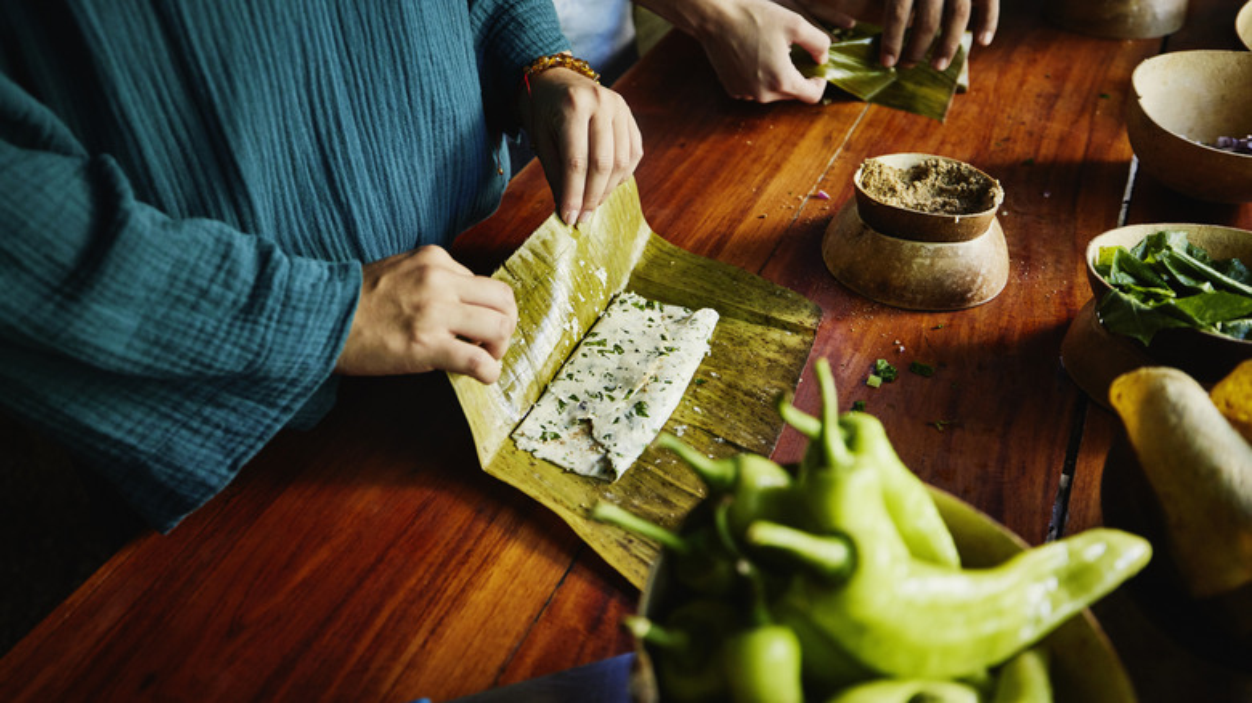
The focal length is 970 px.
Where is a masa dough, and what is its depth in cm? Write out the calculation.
Location: (618, 387)
Edge pixels: (549, 459), (703, 308)
Apparent span = sqrt((703 - 549)**2 + (459 - 308)**2) = 216 px
Actual span ~ 16.6 cm
Depth = focal length * actual span / apparent span = 970 * 16.6 / 216 = 74.5 cm
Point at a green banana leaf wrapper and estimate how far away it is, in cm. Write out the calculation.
Location: (707, 405)
Edge pixels: (520, 488), (732, 267)
Apparent span = sqrt((732 - 520)**2 + (488 - 267)**2) = 306 px
Actual span ~ 24.1 cm
Depth = focal length * actual span / apparent span = 970 * 24.1 / 306 = 76.4 cm
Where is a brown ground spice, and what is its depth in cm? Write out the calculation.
Location: (930, 186)
Edge pixels: (861, 178), (994, 195)
Apparent span = sqrt((994 - 861)**2 + (195 - 178)**2) = 134 px
Actual span ~ 10.8 cm
Depth = focal length * actual span / apparent span = 970 * 10.8 / 134 = 78.2 cm
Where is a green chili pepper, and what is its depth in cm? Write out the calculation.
Location: (946, 597)
Edge pixels: (795, 578), (1135, 572)
Apparent span = sqrt((1135 - 795)**2 + (578 - 572)**2) = 340 px
Actual span ~ 13.3 cm
Depth = focal length * actual span / apparent span = 970 * 13.3 / 340 = 37.9 cm
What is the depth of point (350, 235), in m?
0.718
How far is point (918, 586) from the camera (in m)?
0.374
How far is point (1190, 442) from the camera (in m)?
0.459
